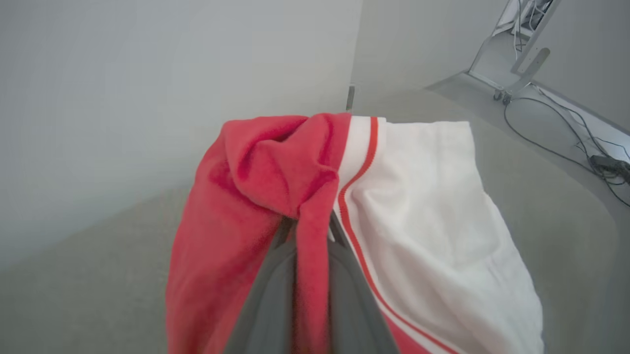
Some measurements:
Operator: Compute the depth of the surface at (232, 91) in camera coordinates. I need it in mm.
Robot: Around 451 mm.
Operator: Tell me: the surface at (517, 103) or the surface at (53, 138), which is nearer the camera?
Robot: The surface at (53, 138), I think.
Operator: Need depth of the surface at (123, 108) from the camera. I need it in mm.
Robot: Somewhere near 352 mm.
Operator: In this photo, does the surface at (144, 65) lie less than 250 mm from the point the shot was taken from? (Y/N)
Robot: N.
Operator: Distance from the surface at (278, 53) to the surface at (232, 91) (mm)?
Robot: Close to 115 mm.
